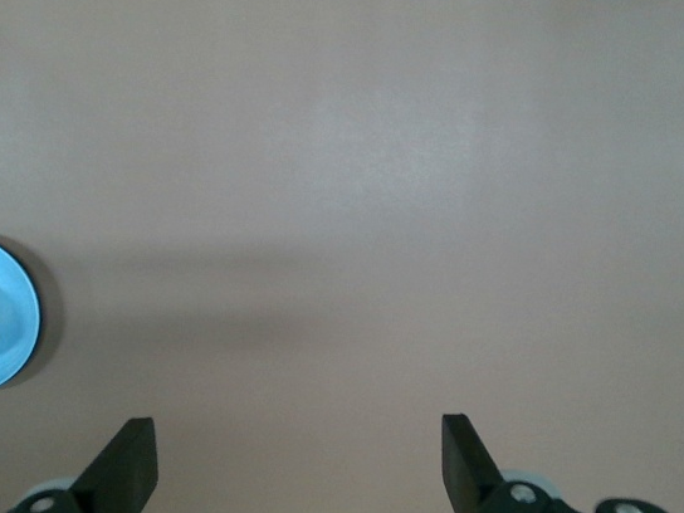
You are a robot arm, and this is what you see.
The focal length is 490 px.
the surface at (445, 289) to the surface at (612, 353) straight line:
23.7 centimetres
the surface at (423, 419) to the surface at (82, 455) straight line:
43.8 centimetres
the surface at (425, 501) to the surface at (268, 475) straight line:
20.8 centimetres
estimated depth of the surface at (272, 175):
58.7 centimetres
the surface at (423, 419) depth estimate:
63.2 centimetres
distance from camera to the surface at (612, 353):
63.4 centimetres
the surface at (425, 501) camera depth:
64.4 centimetres
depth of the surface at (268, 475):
63.0 centimetres
